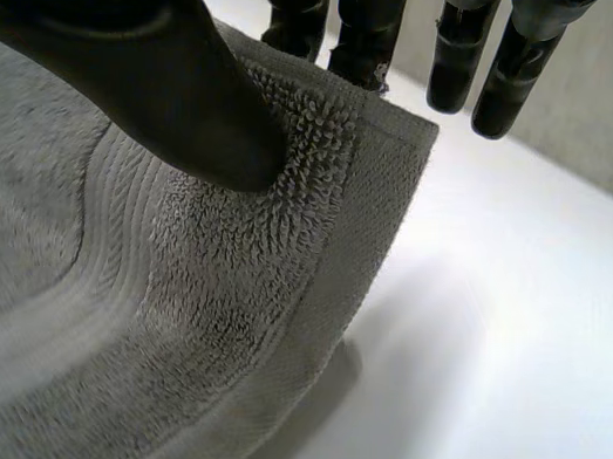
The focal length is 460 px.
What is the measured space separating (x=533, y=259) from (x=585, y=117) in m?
0.22

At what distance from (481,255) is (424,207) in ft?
0.25

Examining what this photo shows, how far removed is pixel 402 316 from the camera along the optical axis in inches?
15.51

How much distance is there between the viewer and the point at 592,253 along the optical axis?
0.50 m

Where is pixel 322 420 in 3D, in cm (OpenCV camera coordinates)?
(1.1, 13.3, 31.8)

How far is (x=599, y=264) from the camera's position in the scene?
0.49 meters

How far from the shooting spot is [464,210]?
0.50 m

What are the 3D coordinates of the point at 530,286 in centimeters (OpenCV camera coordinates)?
(21.9, 5.6, 44.7)

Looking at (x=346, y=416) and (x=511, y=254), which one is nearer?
(x=346, y=416)

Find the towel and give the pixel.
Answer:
(149, 333)

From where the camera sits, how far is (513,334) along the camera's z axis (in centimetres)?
40.7

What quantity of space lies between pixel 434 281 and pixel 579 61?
0.35 metres

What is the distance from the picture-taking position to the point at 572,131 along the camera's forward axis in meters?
0.58

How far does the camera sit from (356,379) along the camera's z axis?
1.133ft

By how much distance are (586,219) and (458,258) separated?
199 mm

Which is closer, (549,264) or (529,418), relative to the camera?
(529,418)

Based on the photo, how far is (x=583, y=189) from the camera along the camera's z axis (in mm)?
577
